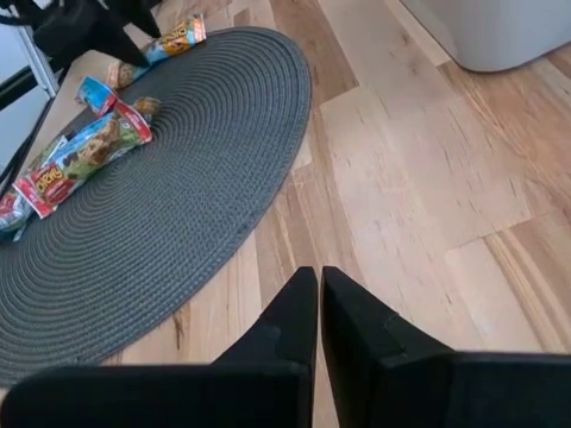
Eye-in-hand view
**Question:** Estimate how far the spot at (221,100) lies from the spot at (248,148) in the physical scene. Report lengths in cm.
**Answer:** 8.3 cm

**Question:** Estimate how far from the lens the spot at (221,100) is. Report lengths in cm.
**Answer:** 33.2 cm

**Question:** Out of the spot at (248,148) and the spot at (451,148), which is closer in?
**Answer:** the spot at (451,148)

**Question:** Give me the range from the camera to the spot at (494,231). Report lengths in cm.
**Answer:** 16.3 cm

